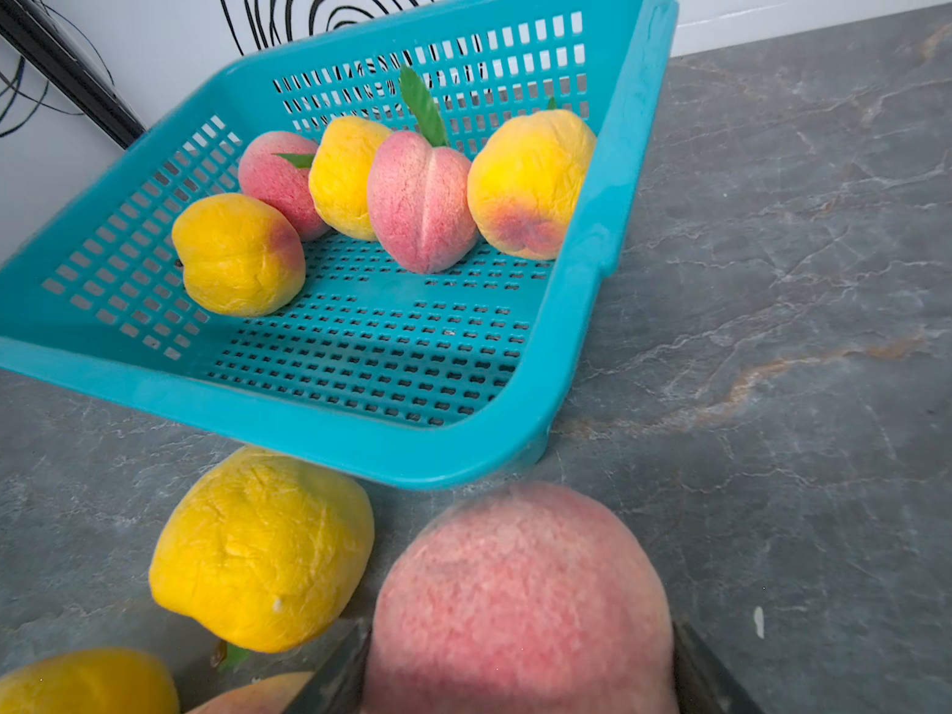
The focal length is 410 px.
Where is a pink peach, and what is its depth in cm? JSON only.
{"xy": [273, 179], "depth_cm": 29.6}
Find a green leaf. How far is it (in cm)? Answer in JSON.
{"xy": [416, 95], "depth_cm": 22.8}
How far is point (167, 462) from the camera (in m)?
0.273
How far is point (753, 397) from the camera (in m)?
0.184
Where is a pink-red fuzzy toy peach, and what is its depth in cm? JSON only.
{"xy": [522, 640], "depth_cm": 7.1}
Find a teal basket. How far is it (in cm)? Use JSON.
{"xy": [404, 375], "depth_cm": 24.6}
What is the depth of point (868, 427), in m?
0.166
